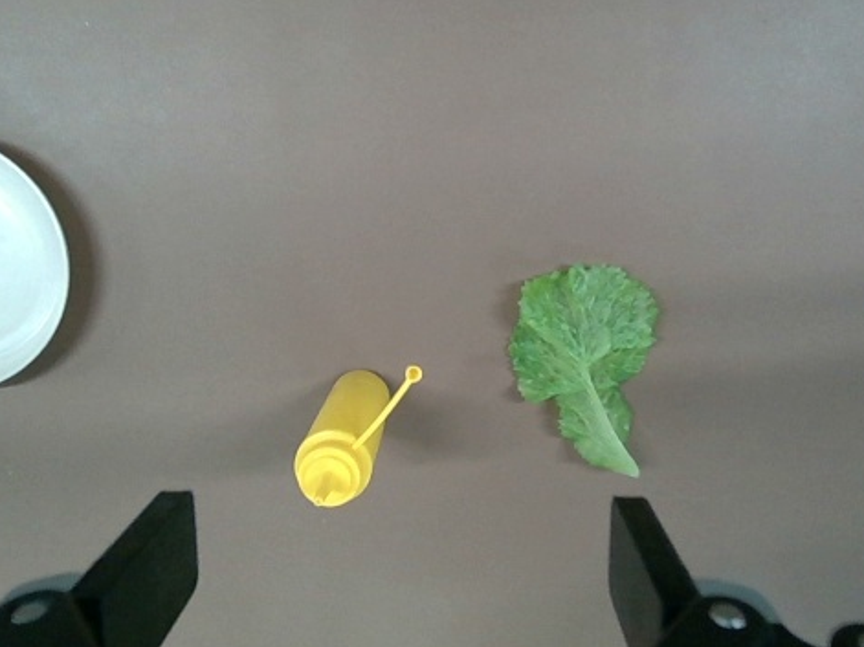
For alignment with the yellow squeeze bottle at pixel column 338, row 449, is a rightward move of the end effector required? Nope.
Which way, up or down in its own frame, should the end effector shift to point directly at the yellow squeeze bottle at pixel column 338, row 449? Down.
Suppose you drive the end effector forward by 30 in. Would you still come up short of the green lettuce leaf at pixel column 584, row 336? Nope.
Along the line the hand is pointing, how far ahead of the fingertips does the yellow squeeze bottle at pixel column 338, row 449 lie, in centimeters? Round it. 25 cm.
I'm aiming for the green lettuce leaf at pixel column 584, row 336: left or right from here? Right.
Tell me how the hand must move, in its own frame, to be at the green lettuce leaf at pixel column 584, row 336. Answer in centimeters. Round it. 11 cm to the right, 5 cm down, 38 cm forward.
